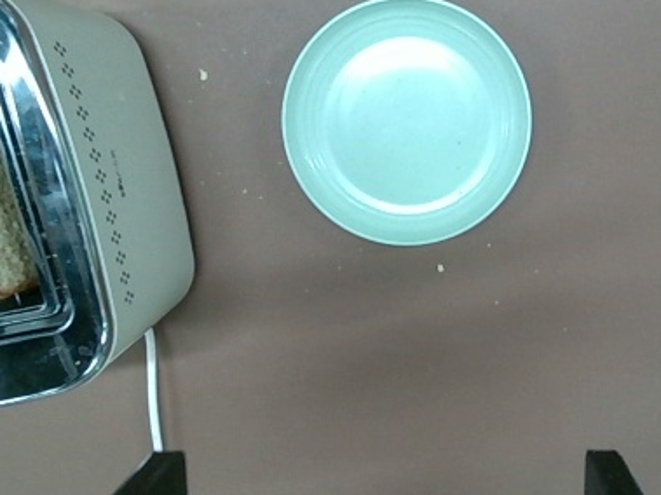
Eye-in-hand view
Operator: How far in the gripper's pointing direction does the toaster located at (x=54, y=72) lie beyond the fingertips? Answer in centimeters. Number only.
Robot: 24.0
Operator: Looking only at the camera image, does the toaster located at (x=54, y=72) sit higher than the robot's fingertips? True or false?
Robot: true
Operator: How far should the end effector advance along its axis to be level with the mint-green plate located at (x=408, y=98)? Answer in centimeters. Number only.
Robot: 40.1
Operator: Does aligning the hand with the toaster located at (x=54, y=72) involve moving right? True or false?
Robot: false
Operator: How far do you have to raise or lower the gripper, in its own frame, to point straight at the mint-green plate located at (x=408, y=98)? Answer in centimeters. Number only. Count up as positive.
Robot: 11.9
